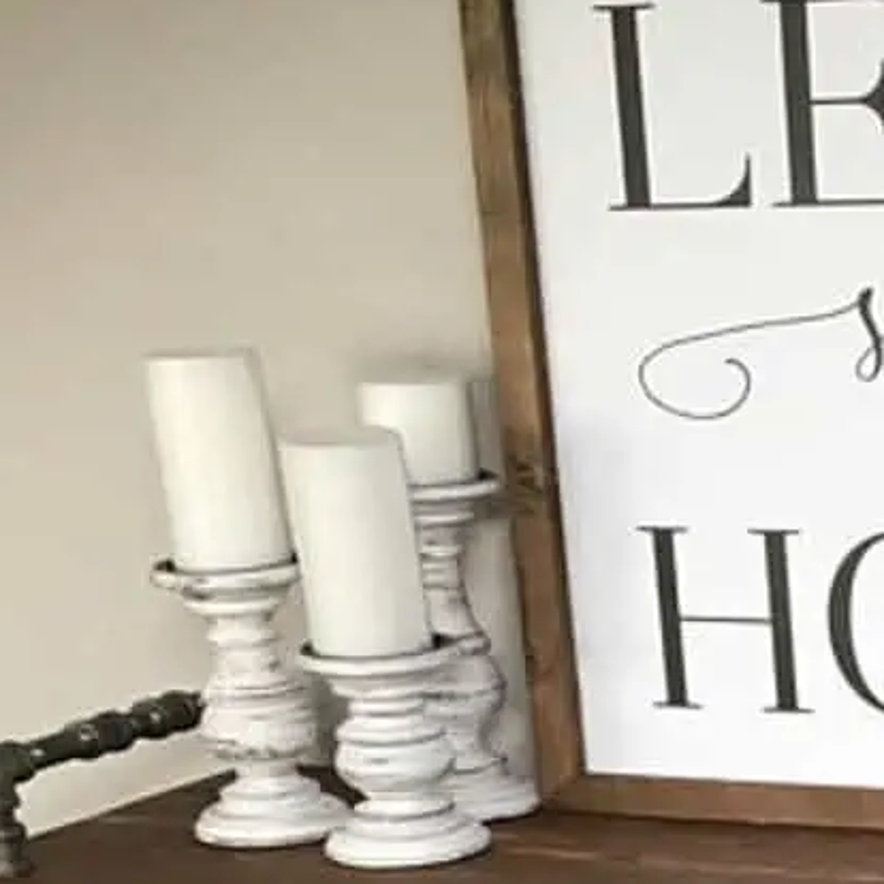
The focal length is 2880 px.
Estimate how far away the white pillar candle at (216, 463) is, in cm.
187.9
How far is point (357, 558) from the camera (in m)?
1.80
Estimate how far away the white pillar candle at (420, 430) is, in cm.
188.5
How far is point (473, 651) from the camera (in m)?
1.91
